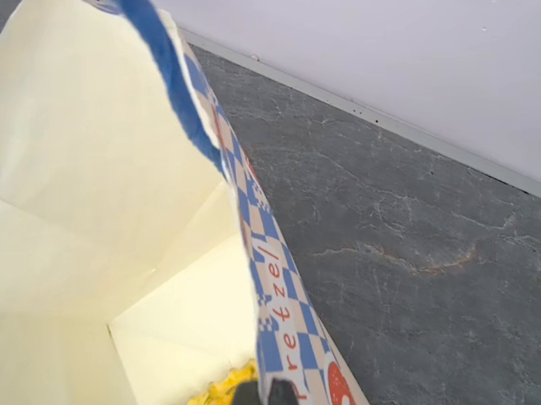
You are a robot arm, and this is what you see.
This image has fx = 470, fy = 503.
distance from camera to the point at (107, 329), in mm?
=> Close to 351mm.
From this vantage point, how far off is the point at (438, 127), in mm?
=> Looks like 582mm.
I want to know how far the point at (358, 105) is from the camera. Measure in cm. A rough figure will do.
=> Maybe 59cm.
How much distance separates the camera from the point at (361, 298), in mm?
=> 454mm.
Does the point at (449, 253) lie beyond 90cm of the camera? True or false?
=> false
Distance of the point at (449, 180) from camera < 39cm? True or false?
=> false
